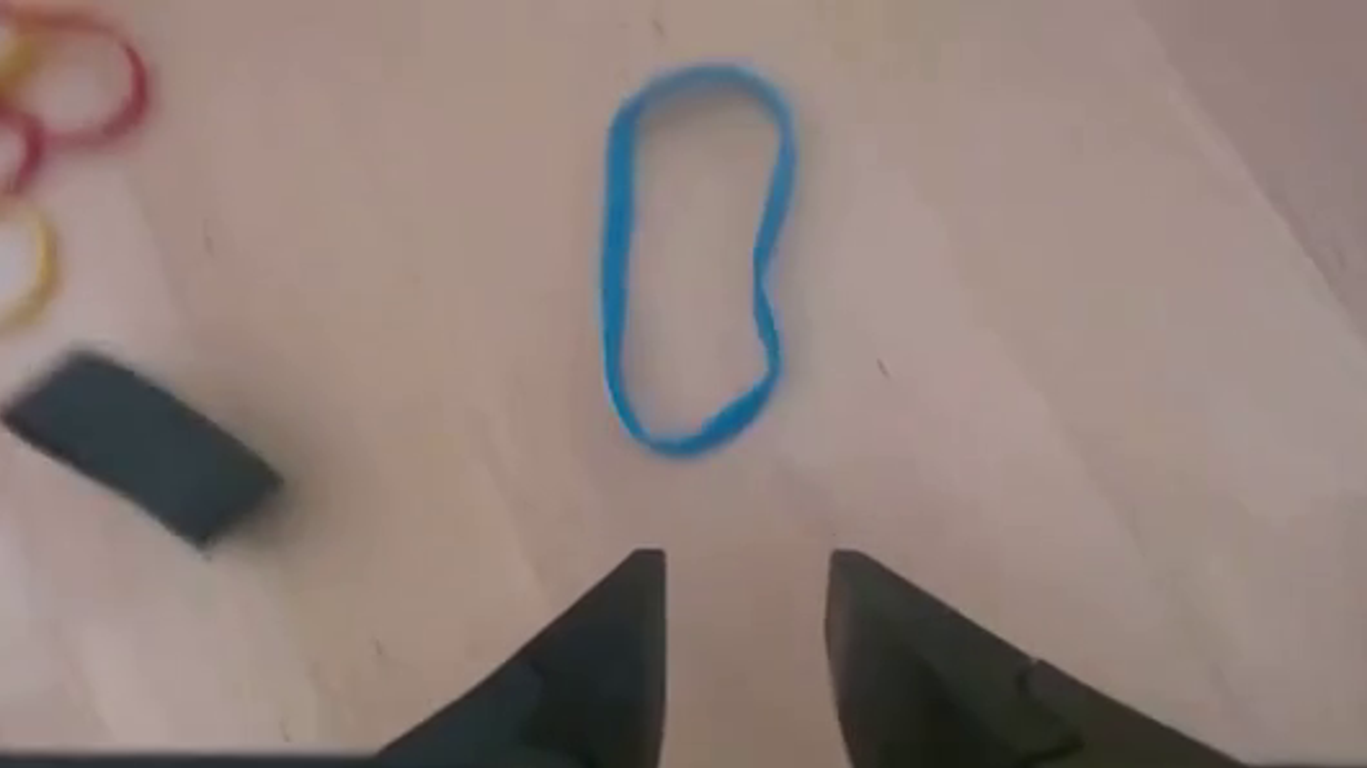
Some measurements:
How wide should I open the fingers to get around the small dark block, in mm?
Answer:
19 millimeters.
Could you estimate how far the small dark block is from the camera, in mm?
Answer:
152 millimeters.
